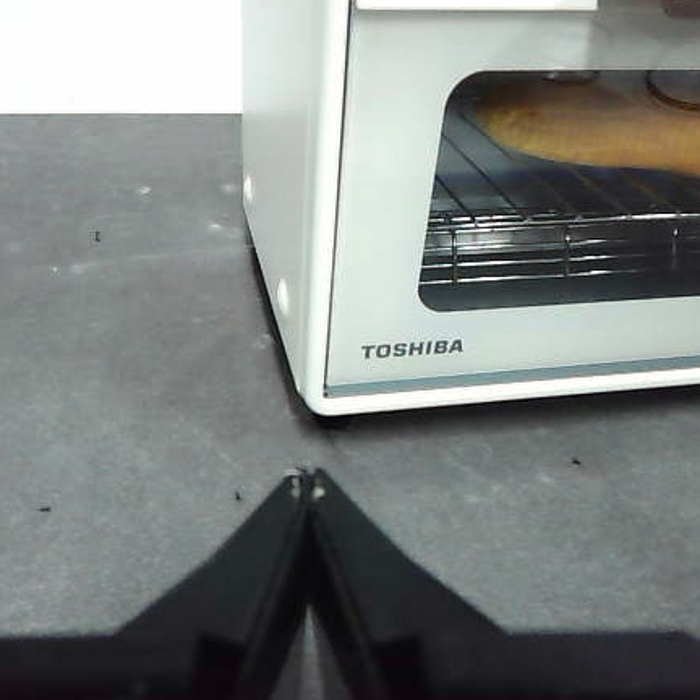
Q: Sideways distance, fingertips to the oven at <418, 214>?
A: 37 millimetres right
Q: What's the approach distance from the fingertips to the oven at <418, 214>?
A: 143 millimetres
